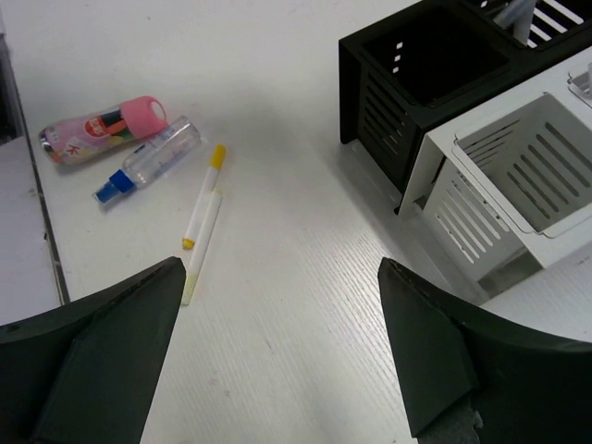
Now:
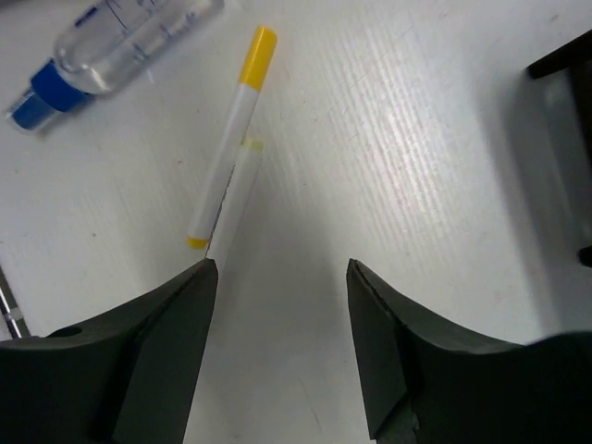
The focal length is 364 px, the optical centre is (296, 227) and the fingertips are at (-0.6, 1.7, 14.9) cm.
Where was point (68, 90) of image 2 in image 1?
[127, 181]
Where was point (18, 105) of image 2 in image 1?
[100, 190]
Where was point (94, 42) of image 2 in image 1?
[141, 160]
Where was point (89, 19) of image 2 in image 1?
[141, 150]
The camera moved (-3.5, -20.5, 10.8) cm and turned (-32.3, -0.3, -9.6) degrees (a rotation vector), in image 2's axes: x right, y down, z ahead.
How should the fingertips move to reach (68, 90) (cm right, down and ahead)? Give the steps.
Match in image 1: (127, 181)
Lens distortion: small
With the camera's turn undone = (127, 181) rotated by (32.3, 0.3, 9.6) degrees = (110, -114)
Disparity in y = -114 - 90 = -204 px
Pixels from centre = -114 - 227 = -341 px
Depth = (focal length * move down - pixels from centre * move ahead) / disparity = (364 * (-20.5) - (-341) * 10.8) / (-204) = (-7462 - (-3682.8)) / (-204) = -3779.2 / (-204) = 18.5 cm
Right of the camera ~ -11.7 cm
Down from the camera ~ -7.1 cm
Offset = (right, down, depth) - fingertips = (-11.7, -7.1, 18.5) - (-0.6, 1.7, 14.9) = (-11.1, -8.8, 3.6) cm
Between the fingers? no
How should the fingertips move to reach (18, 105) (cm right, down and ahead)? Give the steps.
Match in image 1: (100, 190)
Lens distortion: small
With the camera's turn undone = (100, 190) rotated by (32.3, 0.3, 9.6) degrees = (76, -105)
Disparity in y = -105 - 105 = -210 px
Pixels from centre = -105 - 227 = -332 px
Depth = (focal length * move down - pixels from centre * move ahead) / disparity = (364 * (-20.5) - (-332) * 10.8) / (-210) = (-7462 - (-3585.6)) / (-210) = -3876.4 / (-210) = 18.5 cm
Right of the camera ~ -14.4 cm
Down from the camera ~ -6.2 cm
Offset = (right, down, depth) - fingertips = (-14.4, -6.2, 18.5) - (-0.6, 1.7, 14.9) = (-13.8, -7.9, 3.6) cm
Between the fingers? no
